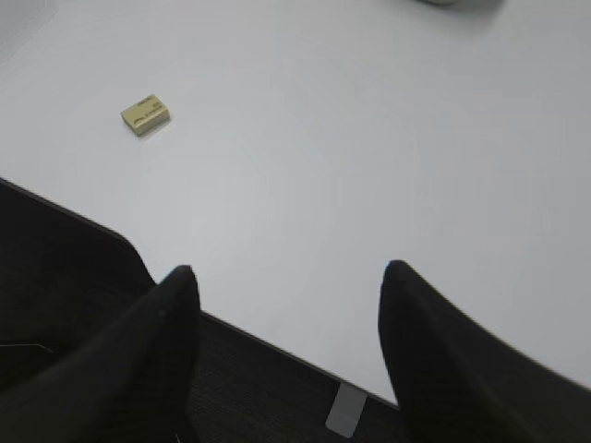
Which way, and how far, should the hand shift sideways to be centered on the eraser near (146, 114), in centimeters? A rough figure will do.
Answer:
11 cm left
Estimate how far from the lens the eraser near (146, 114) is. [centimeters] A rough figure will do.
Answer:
about 37 cm
